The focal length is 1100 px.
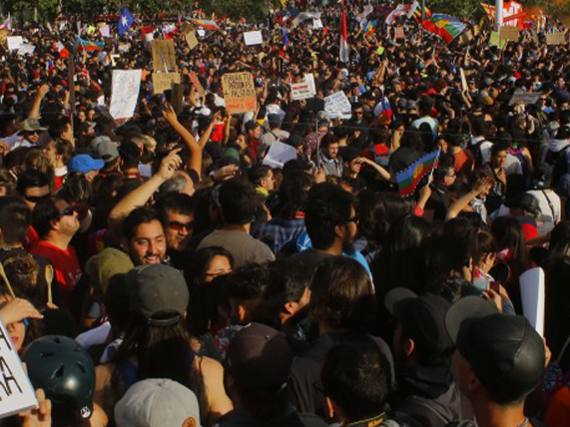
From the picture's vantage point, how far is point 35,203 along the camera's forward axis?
739cm

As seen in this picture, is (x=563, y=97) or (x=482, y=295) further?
(x=563, y=97)

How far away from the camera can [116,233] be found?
6.64m

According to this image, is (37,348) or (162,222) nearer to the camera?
(37,348)

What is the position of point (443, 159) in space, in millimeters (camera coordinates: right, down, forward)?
(1443, -495, 9945)

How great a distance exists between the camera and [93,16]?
197ft

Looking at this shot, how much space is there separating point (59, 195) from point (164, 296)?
334 centimetres

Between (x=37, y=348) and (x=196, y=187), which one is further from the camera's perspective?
(x=196, y=187)

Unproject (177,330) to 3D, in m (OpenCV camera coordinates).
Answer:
(-0.42, 0.46, 4.30)

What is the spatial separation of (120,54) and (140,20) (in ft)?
74.8

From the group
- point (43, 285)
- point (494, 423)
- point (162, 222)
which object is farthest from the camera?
point (162, 222)

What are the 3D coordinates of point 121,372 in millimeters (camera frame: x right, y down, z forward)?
(-628, 611, 4233)

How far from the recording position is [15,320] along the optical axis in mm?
4366

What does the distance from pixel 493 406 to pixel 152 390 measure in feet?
3.49

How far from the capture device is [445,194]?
8.63 meters

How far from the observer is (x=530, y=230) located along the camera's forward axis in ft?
22.8

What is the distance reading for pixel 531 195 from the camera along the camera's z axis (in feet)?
24.1

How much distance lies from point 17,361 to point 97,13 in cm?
5862

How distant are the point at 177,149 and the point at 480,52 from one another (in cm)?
2516

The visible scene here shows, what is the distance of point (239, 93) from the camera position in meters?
13.5

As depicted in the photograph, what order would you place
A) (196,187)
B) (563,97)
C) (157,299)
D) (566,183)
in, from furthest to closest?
(563,97) > (566,183) > (196,187) > (157,299)

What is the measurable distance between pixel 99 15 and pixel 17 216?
182 feet

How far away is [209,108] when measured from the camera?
16278 millimetres
